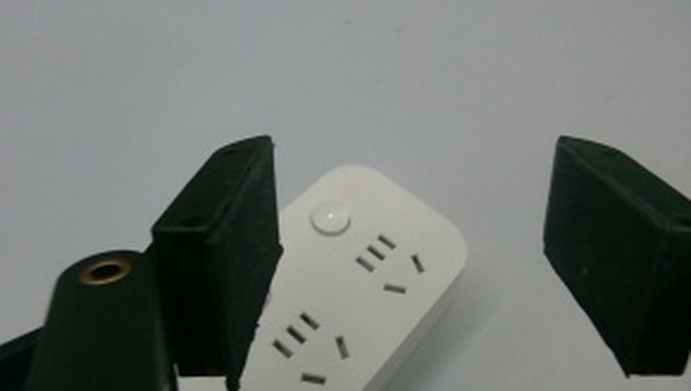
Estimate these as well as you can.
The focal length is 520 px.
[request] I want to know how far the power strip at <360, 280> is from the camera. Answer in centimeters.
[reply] 18.3
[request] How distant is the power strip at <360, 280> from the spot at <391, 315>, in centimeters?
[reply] 1.7
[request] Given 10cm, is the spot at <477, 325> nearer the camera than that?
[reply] no
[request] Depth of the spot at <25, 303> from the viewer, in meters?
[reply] 0.209
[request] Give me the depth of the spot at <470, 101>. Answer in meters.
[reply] 0.289
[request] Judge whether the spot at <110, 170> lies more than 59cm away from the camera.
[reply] no
